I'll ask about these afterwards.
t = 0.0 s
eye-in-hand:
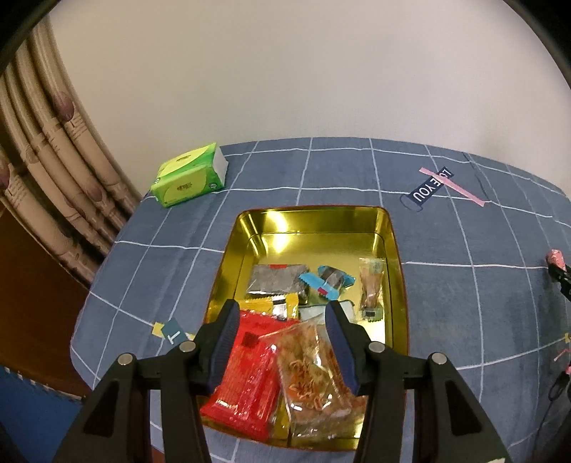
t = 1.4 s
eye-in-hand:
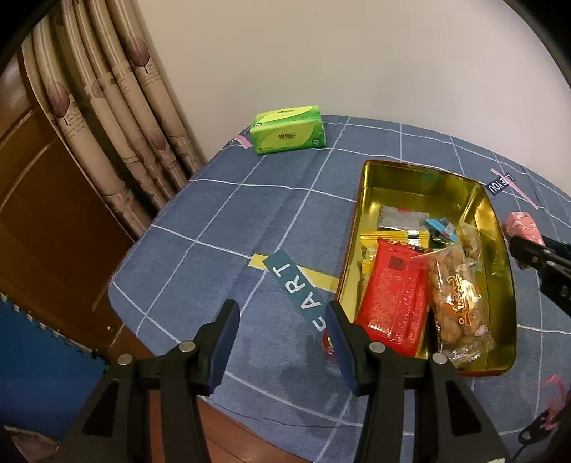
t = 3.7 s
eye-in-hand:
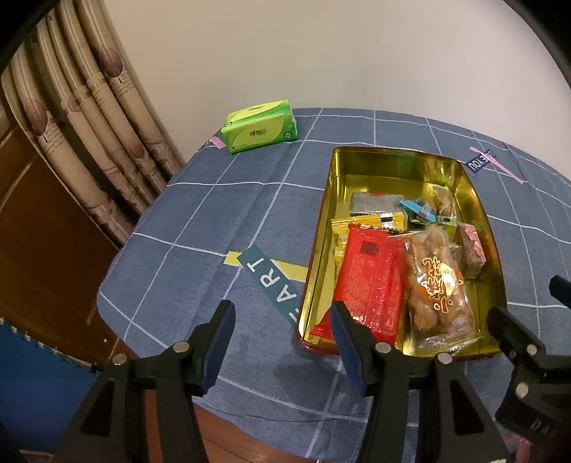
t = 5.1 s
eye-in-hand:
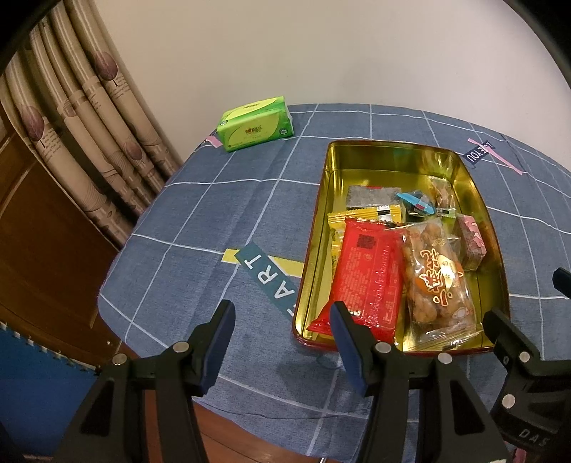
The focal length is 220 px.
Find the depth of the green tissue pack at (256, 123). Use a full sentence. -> From the lens, the green tissue pack at (256, 123) is about 13.8 in away.
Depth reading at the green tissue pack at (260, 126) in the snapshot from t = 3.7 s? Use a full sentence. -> The camera is separated from the green tissue pack at (260, 126) in the snapshot from t = 3.7 s by 13.9 in.
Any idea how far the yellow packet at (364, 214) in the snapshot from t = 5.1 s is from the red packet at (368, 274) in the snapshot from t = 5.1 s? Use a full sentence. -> Measured in 3D, the distance from the yellow packet at (364, 214) in the snapshot from t = 5.1 s to the red packet at (368, 274) in the snapshot from t = 5.1 s is 2.8 in.
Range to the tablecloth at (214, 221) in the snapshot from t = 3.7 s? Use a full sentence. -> The image puts the tablecloth at (214, 221) in the snapshot from t = 3.7 s at a depth of 11.6 in.
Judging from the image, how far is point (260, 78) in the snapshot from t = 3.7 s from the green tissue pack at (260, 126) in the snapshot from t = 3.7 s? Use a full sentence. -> distance from point (260, 78) in the snapshot from t = 3.7 s to the green tissue pack at (260, 126) in the snapshot from t = 3.7 s is roughly 9.2 in
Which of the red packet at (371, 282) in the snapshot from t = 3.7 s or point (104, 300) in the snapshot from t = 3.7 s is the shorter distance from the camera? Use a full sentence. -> Between the red packet at (371, 282) in the snapshot from t = 3.7 s and point (104, 300) in the snapshot from t = 3.7 s, the one that comes first in depth is the red packet at (371, 282) in the snapshot from t = 3.7 s.
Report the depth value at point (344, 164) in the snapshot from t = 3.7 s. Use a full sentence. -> From where the picture was taken, point (344, 164) in the snapshot from t = 3.7 s is about 10.7 in away.
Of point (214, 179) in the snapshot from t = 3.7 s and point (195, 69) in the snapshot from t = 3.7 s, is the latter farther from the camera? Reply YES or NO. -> YES.
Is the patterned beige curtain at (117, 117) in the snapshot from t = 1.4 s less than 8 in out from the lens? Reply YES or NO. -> NO.
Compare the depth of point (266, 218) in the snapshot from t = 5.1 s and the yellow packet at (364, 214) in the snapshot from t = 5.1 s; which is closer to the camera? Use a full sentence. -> The nearer to the camera, of point (266, 218) in the snapshot from t = 5.1 s and the yellow packet at (364, 214) in the snapshot from t = 5.1 s, is the yellow packet at (364, 214) in the snapshot from t = 5.1 s.
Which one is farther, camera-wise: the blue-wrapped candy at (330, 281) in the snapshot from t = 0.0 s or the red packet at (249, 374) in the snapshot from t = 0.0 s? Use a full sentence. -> Of the two, the blue-wrapped candy at (330, 281) in the snapshot from t = 0.0 s and the red packet at (249, 374) in the snapshot from t = 0.0 s, the farther is the blue-wrapped candy.
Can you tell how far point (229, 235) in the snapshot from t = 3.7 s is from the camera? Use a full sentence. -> From the lens, point (229, 235) in the snapshot from t = 3.7 s is about 10.7 in away.
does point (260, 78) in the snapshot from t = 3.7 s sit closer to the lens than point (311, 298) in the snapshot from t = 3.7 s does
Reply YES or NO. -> NO.
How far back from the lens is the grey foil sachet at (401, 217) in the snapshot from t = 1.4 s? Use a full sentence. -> In camera coordinates, the grey foil sachet at (401, 217) in the snapshot from t = 1.4 s has a depth of 8.4 in.
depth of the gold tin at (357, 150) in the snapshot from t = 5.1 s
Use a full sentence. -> The camera is separated from the gold tin at (357, 150) in the snapshot from t = 5.1 s by 9.9 in.
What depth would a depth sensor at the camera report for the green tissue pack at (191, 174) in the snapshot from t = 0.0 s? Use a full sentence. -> Measured from the camera, the green tissue pack at (191, 174) in the snapshot from t = 0.0 s is 13.7 in away.
